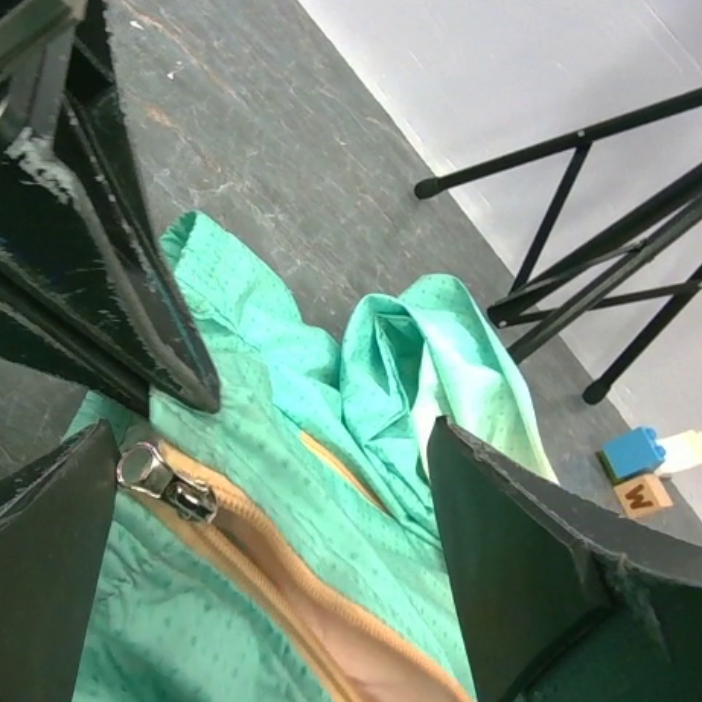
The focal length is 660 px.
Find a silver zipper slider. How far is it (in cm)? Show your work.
Pixel: (146, 475)
Endpoints: (121, 458), (217, 505)
Span in pixels = sqrt((217 - 121)**2 + (505 - 458)**2) = 107 px
True span ~ 2.5 cm
Depth = focal length * true span / span in pixels = 660 * 2.5 / 107 = 15.4 cm
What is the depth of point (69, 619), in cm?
11.5
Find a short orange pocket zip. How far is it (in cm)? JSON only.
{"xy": [227, 532], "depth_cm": 15.8}
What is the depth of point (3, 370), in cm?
25.4
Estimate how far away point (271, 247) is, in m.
0.423
